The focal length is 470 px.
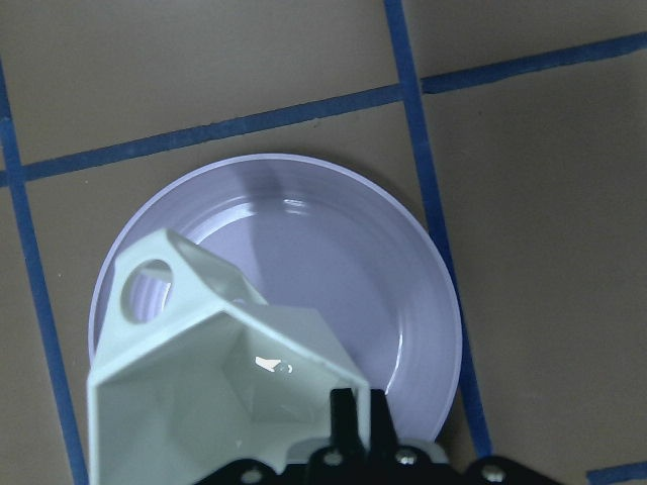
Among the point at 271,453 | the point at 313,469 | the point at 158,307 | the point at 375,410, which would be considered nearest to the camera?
the point at 313,469

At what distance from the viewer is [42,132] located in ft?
0.944

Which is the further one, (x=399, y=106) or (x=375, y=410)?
(x=399, y=106)

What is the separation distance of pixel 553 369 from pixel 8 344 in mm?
334

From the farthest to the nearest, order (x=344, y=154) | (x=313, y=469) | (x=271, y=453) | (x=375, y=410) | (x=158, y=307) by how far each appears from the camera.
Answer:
1. (x=344, y=154)
2. (x=158, y=307)
3. (x=271, y=453)
4. (x=375, y=410)
5. (x=313, y=469)

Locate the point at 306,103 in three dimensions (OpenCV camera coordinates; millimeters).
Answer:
(-12, -84, 279)

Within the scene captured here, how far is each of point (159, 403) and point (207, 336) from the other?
29 millimetres

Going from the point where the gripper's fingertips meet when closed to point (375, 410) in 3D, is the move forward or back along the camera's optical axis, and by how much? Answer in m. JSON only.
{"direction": "back", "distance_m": 0.021}

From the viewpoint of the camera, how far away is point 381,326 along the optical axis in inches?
10.80

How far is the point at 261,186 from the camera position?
273 mm

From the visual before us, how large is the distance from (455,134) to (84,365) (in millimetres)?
267

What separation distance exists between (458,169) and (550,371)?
0.131 meters

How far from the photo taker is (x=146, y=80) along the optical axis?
284 millimetres

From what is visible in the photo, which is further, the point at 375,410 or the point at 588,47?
the point at 588,47

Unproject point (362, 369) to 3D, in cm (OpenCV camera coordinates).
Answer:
(2.1, 7.4, 27.7)

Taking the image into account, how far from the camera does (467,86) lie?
27.5 cm

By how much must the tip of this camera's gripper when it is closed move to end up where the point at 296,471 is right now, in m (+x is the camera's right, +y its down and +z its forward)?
(-0.020, -0.002, -0.046)

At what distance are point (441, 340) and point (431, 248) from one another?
2.06 inches

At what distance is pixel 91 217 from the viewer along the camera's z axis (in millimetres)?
289

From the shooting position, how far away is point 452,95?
10.85 inches

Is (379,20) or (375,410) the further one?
(379,20)

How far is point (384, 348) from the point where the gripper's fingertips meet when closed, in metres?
0.117

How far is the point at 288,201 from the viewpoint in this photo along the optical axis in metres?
0.276

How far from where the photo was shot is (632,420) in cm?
27.4

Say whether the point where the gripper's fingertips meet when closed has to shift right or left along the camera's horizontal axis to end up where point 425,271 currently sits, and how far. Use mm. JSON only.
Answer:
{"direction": "right", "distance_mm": 43}

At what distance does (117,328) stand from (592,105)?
0.904 feet

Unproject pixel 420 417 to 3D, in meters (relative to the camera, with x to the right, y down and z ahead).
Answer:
(0.053, 0.098, 0.265)
